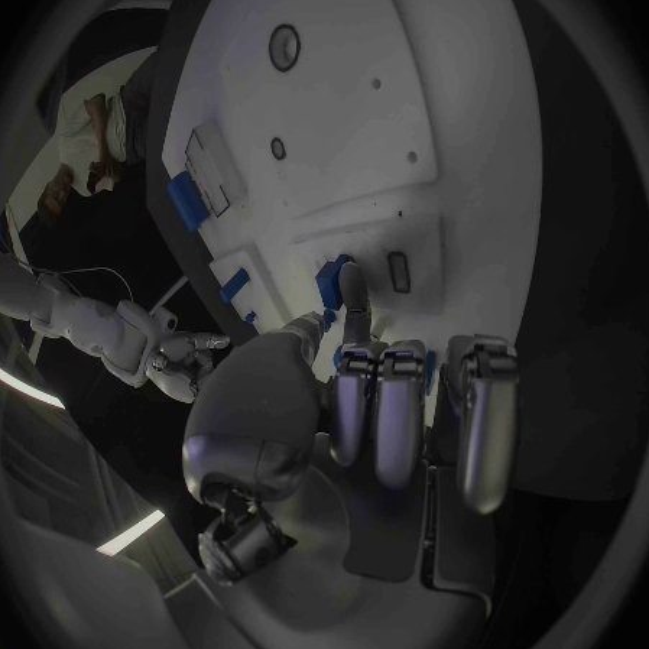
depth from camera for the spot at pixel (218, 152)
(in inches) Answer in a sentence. Seen from the camera, the spot at pixel (218, 152) lies at a depth of 5.2 inches.
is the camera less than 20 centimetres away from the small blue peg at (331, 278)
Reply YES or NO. YES
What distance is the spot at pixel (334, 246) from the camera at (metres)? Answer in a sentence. Along the camera's viewing axis, the spot at pixel (334, 246) is 0.132 metres out.
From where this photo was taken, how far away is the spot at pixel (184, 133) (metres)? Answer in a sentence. From the viewpoint of this photo, the spot at pixel (184, 133) is 0.150 metres away.
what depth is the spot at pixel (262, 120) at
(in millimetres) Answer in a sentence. The range from the camera to the spot at pixel (262, 120) is 99 millimetres.
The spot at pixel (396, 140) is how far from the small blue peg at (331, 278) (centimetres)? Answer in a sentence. The spot at pixel (396, 140) lies at a distance from the small blue peg at (331, 278) of about 7.1 centimetres.
